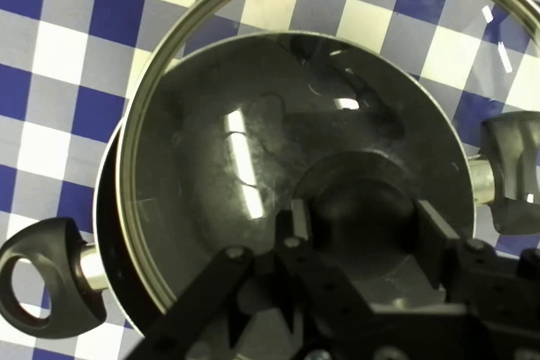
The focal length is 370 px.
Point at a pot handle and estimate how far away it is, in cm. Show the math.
Pixel: (50, 243)
Edge pixels: (26, 227), (59, 338)
Apparent size = √((59 − 26)² + (338 − 227)²) = 116 px
Actual size ≈ 7.7 cm
Distance from the camera = focal length × actual size ÷ apparent size = 370 × 7.7 ÷ 116 = 24.6 cm
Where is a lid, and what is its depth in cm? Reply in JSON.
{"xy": [306, 96], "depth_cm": 19.6}
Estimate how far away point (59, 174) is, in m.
0.333
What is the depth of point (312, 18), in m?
0.318
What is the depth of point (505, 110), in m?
0.334
